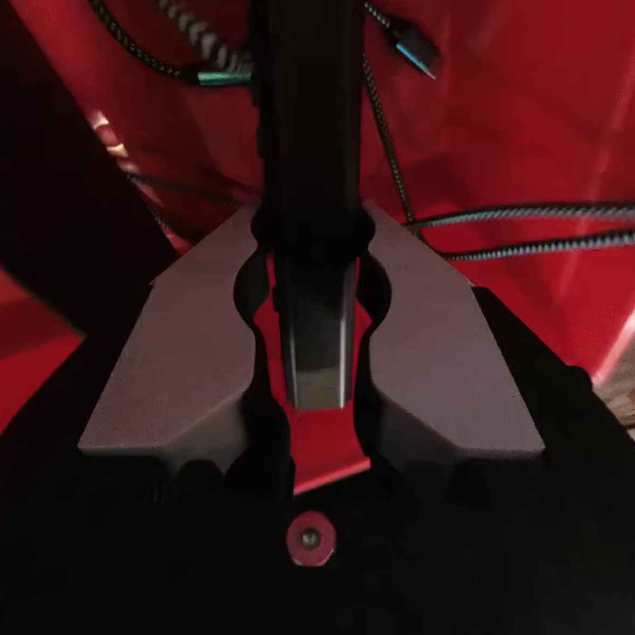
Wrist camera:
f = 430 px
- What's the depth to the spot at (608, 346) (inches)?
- 5.8 in
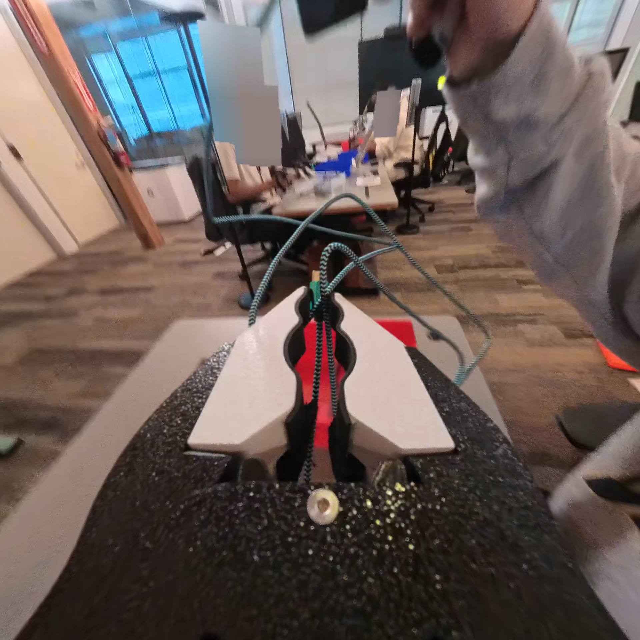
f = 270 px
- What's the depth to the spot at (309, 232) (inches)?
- 77.9 in
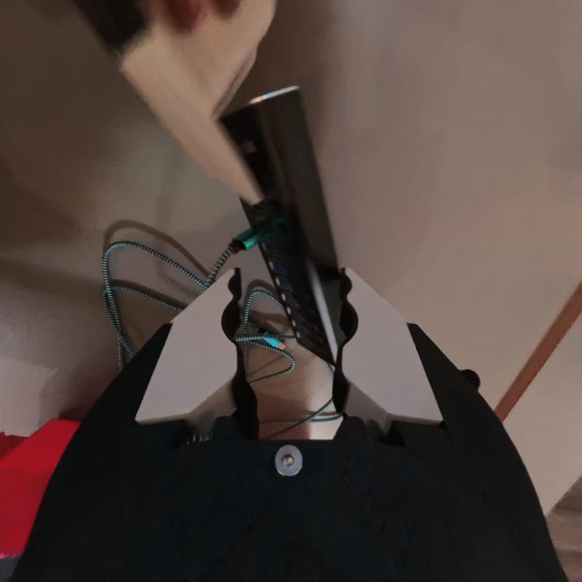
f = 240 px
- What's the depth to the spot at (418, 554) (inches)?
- 1.5 in
